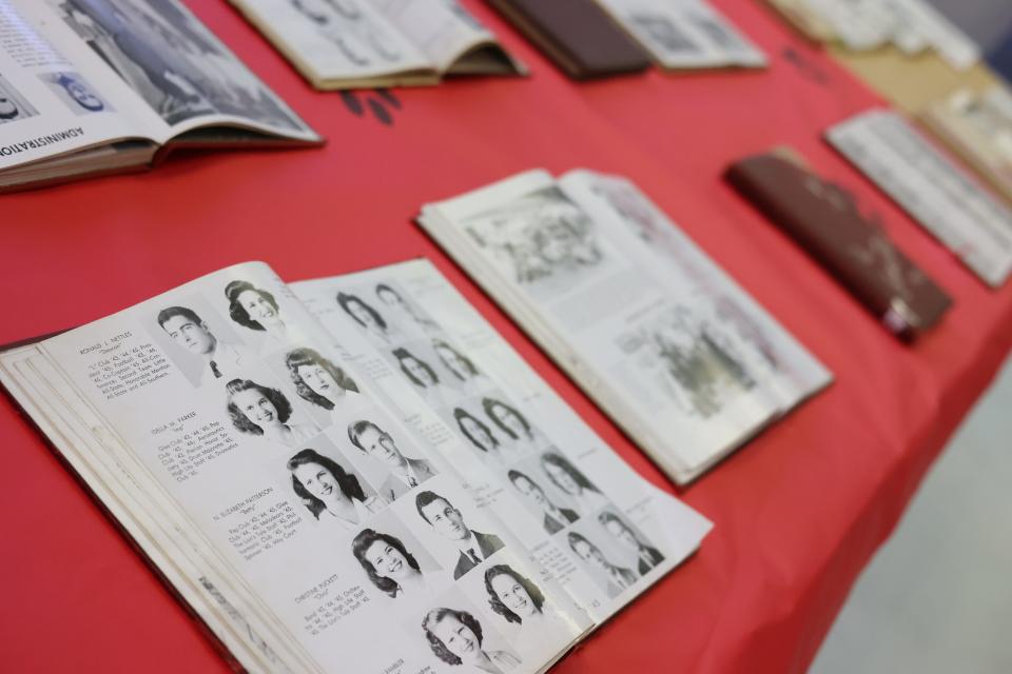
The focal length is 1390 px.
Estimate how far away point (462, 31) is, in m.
0.90
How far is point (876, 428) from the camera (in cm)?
91.8
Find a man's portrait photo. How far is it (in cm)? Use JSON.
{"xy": [200, 342], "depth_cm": 62.0}
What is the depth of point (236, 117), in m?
0.72
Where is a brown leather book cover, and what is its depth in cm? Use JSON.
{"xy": [842, 240], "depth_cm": 103.1}
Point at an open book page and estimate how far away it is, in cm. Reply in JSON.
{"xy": [507, 434], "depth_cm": 70.7}
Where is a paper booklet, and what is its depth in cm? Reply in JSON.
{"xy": [630, 313], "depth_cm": 81.6}
